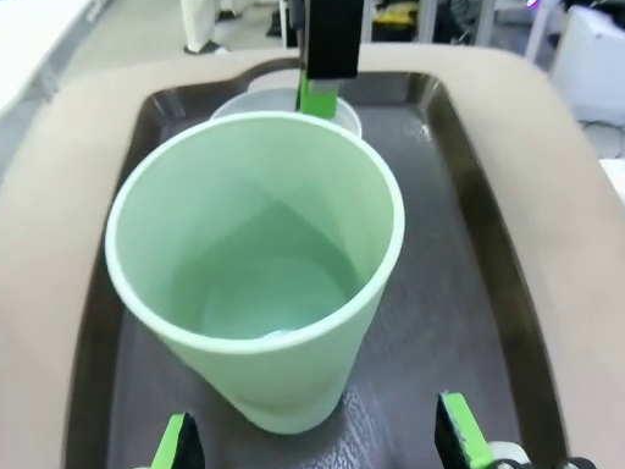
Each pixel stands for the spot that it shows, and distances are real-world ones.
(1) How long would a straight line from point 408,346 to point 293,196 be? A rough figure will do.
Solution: About 6 in.
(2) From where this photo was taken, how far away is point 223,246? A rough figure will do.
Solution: About 7 in.
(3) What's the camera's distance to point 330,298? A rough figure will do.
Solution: About 9 in.
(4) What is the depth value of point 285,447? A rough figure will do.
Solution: About 9 in.
